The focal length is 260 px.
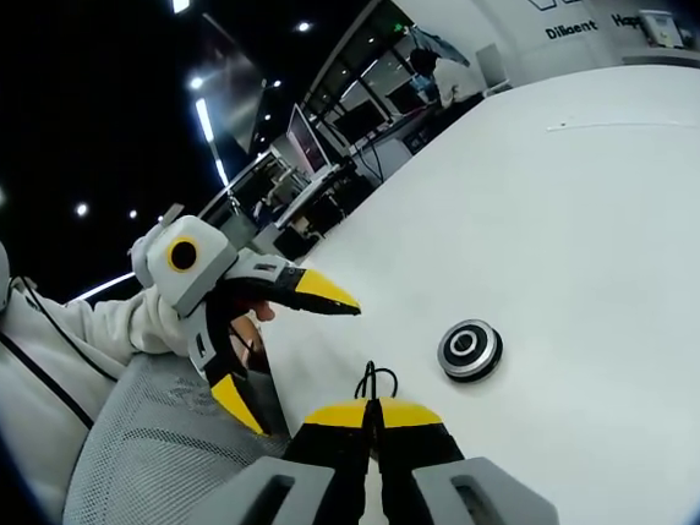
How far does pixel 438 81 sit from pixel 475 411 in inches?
80.28

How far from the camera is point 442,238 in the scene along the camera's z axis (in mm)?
301

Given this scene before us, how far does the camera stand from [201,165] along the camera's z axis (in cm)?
363.3

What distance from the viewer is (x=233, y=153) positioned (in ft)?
12.804

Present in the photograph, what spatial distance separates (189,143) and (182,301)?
3950 millimetres

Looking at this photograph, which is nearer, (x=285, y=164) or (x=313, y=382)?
(x=313, y=382)

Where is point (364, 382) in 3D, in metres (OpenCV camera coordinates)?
(0.011, 0.104, 0.209)

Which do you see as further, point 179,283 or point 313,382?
point 313,382

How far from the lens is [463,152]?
484 millimetres

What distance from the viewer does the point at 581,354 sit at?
9.9 centimetres

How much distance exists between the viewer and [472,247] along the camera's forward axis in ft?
0.809

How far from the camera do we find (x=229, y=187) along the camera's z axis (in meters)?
4.214

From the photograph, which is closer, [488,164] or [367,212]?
[488,164]

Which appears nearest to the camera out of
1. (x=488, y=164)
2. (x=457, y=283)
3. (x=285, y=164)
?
(x=457, y=283)

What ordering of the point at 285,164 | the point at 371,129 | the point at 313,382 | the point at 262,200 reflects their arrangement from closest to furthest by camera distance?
1. the point at 313,382
2. the point at 371,129
3. the point at 262,200
4. the point at 285,164

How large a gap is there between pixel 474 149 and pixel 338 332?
439 mm

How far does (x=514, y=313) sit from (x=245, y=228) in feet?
14.789

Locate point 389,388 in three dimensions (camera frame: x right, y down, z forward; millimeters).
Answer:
(31, 100, 189)

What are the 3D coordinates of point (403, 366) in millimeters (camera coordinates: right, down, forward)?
(43, 85, 197)

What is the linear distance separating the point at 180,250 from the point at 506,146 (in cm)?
49.5

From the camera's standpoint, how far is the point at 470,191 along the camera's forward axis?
33.9 cm

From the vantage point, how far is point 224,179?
13.839 ft

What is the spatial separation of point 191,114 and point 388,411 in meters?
3.729
